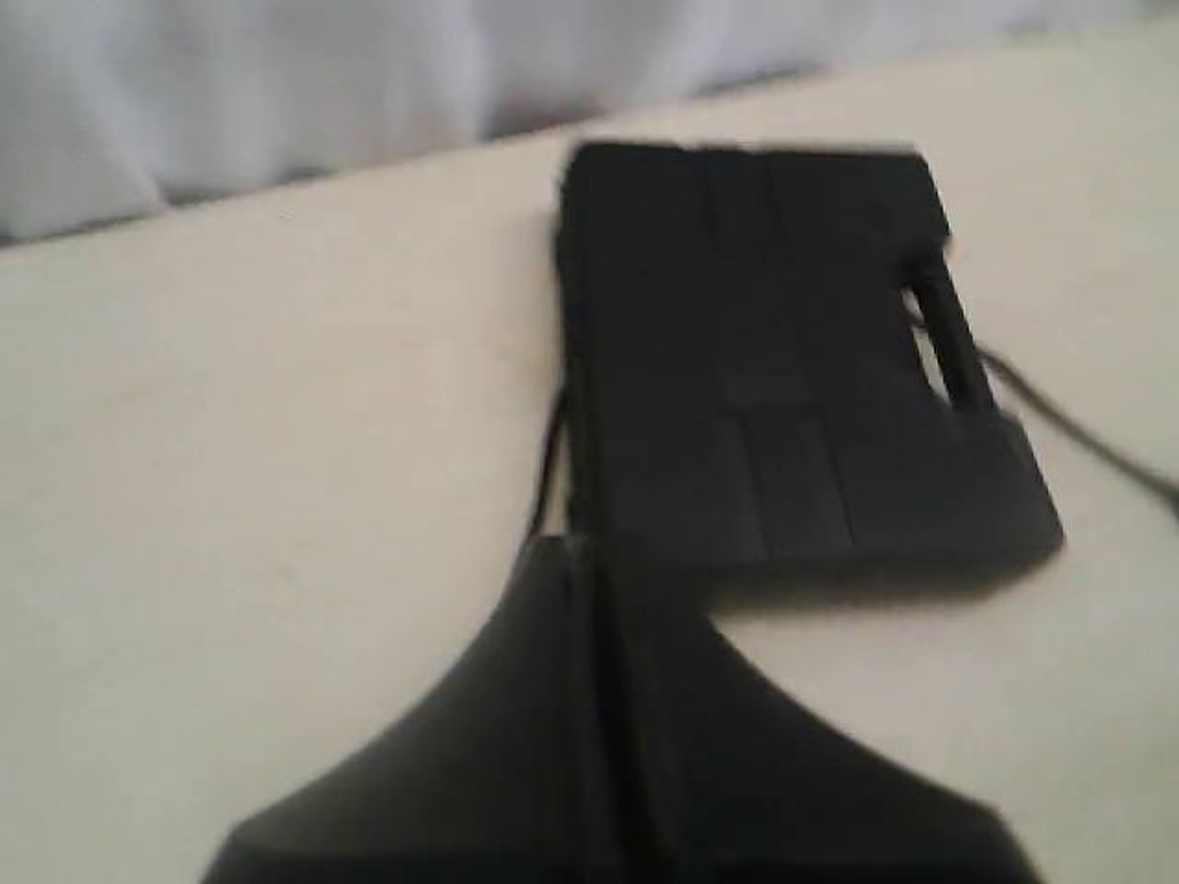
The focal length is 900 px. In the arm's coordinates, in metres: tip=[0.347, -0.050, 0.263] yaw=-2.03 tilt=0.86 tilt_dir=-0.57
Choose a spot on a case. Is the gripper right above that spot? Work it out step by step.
Case: pixel (774, 350)
Spot straight below the gripper: (499, 815)
Gap right in the image ≈ 0.118 m
Gap up in the image ≈ 0.198 m
Image right, in the arm's axes = (cos(yaw), sin(yaw)) = (cos(-2.03), sin(-2.03)) = (-0.443, -0.896)
Image up, in the arm's axes = (-sin(yaw), cos(yaw)) = (0.896, -0.443)
Move = gap right * image right + gap up * image up = 0.118 * (-0.443, -0.896) + 0.198 * (0.896, -0.443) = (0.125, -0.193) m
New position = tip + move = (0.347, -0.050) + (0.125, -0.193) = (0.472, -0.243) m
Length of the move = sqrt(0.125^2 + (-0.193)^2) = 0.230 m
Lined up (within 0.02 m)? 0.230 >= 0.02, so no
